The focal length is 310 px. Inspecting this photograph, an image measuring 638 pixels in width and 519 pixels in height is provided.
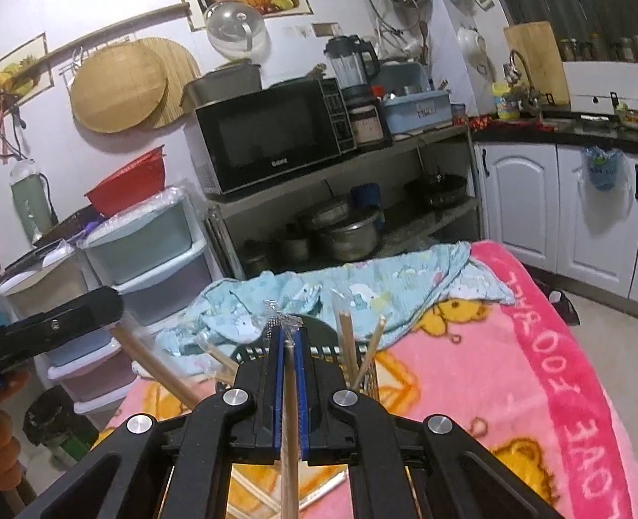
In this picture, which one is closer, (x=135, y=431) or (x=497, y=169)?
(x=135, y=431)

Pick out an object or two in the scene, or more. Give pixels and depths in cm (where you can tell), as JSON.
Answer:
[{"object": "microwave", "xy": [266, 143], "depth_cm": 81.3}, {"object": "basket", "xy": [331, 333]}, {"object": "plastic-wrapped chopstick", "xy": [290, 458]}]

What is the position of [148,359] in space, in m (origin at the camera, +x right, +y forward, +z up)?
(-0.097, 0.150, -0.058)

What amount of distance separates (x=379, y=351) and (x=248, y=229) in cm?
87.9

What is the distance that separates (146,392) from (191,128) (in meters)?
0.782

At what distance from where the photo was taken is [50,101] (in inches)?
27.38

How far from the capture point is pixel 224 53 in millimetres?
988

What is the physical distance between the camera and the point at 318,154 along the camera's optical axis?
89.0cm

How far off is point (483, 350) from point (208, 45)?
4.335 ft

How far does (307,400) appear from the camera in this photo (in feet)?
0.253

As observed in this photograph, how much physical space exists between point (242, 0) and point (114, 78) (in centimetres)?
65.3

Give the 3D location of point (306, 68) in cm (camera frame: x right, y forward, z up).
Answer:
(-3.5, 117.3, 84.5)

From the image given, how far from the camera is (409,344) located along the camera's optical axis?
18.07 inches

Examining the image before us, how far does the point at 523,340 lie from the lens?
37.3 cm

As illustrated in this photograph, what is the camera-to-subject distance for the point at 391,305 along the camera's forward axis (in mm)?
523

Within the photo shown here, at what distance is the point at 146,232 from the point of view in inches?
28.78

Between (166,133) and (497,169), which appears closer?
(166,133)
